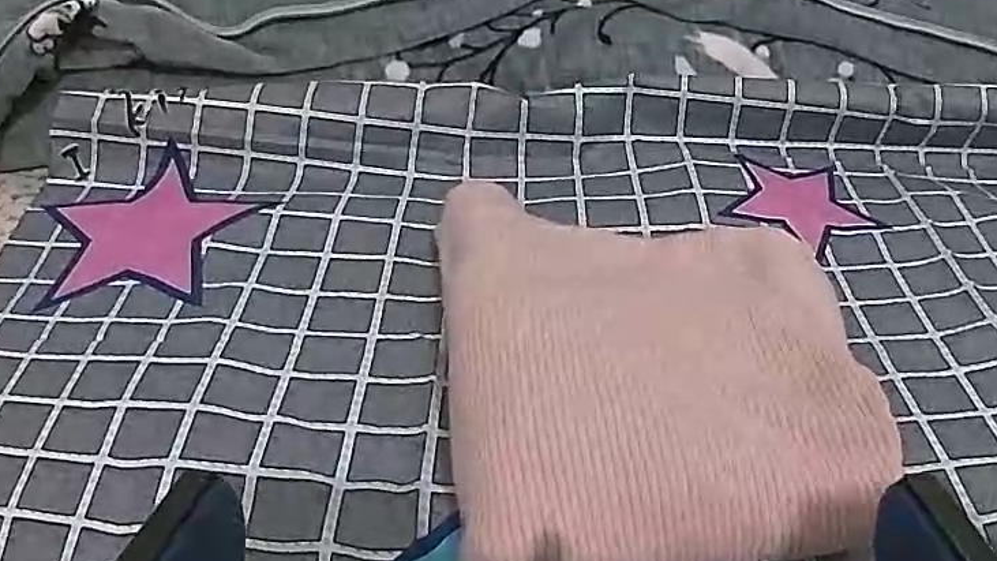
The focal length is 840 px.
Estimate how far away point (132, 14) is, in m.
0.594
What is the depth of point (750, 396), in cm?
35.1
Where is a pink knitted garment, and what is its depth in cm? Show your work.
Position in the image: (667, 408)
Endpoints: (448, 392), (861, 365)
Span in the image = √((861 − 448)² + (392 − 365)²) = 414 px
True span ≈ 18.3 cm
Depth = focal length × true span / span in the image = 840 × 18.3 / 414 = 37.1 cm
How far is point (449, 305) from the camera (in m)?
0.424
